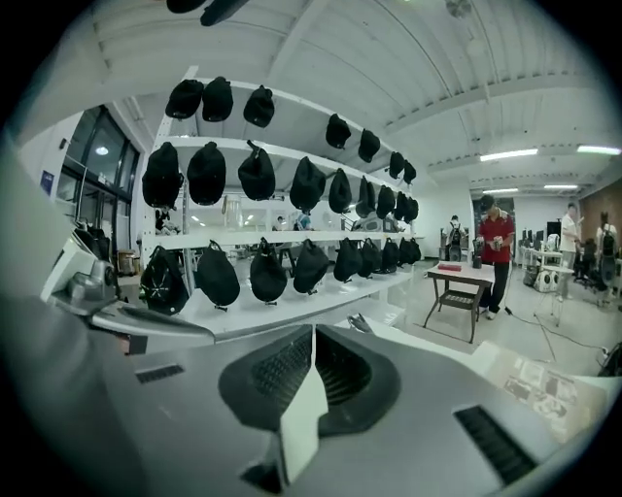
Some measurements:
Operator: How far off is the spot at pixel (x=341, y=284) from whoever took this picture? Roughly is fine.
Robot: 106 centimeters
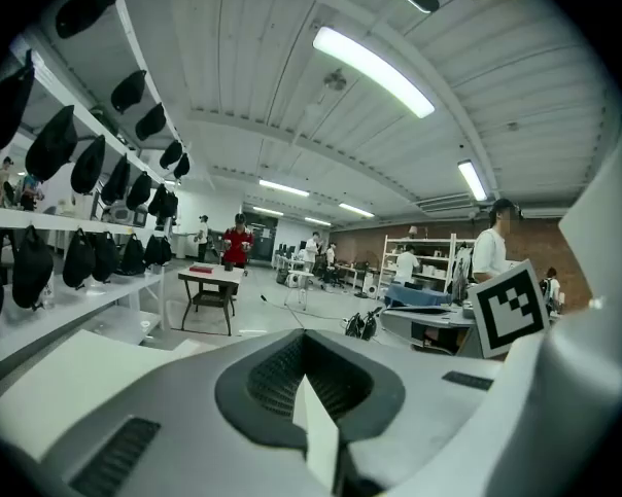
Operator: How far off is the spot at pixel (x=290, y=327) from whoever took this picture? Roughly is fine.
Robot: 203 centimeters
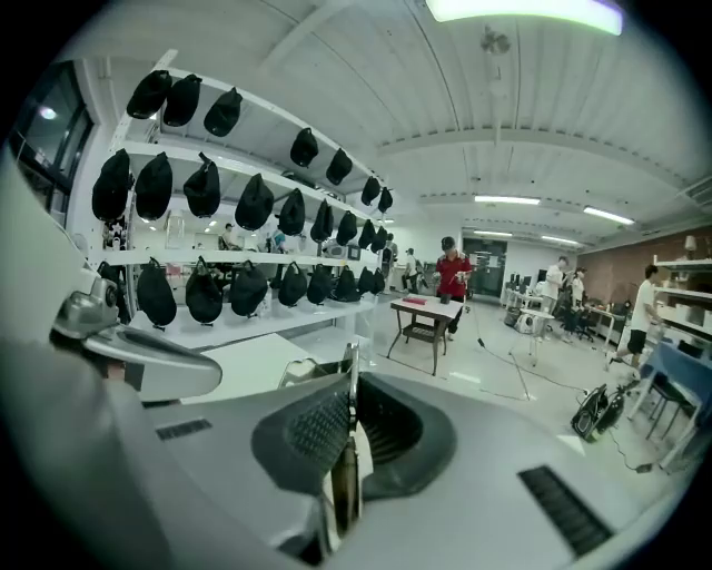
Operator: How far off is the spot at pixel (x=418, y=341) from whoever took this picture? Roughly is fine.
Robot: 230 centimeters
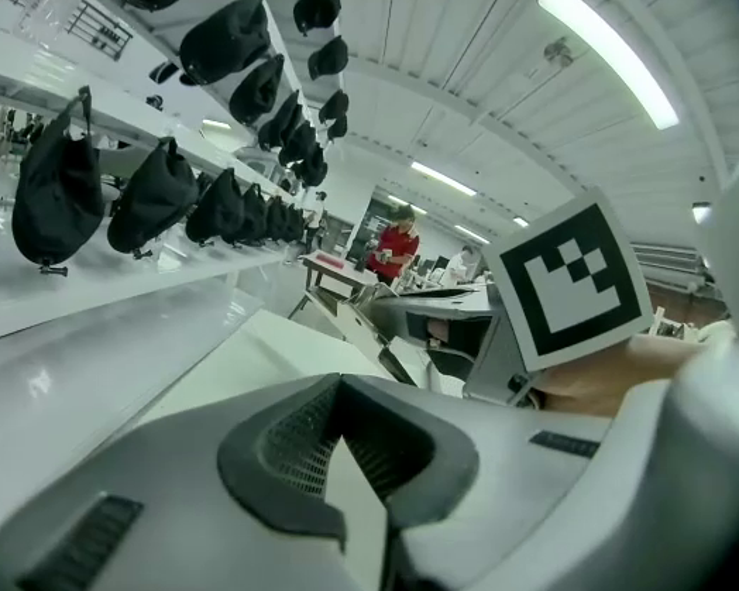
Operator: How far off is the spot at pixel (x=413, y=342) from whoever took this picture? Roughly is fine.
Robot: 16 centimeters
